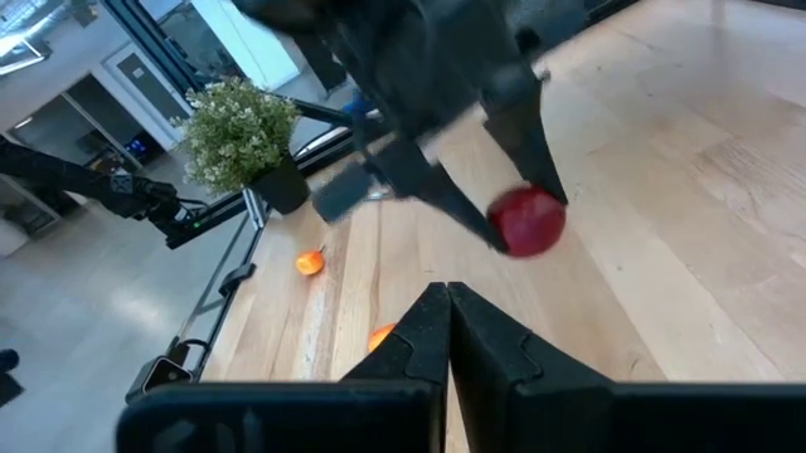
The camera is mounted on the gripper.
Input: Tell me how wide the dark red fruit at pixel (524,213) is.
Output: around 3.7 cm
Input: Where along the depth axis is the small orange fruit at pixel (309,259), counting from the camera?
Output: around 47.6 cm
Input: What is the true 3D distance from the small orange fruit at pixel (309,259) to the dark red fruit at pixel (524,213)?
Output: around 30.3 cm
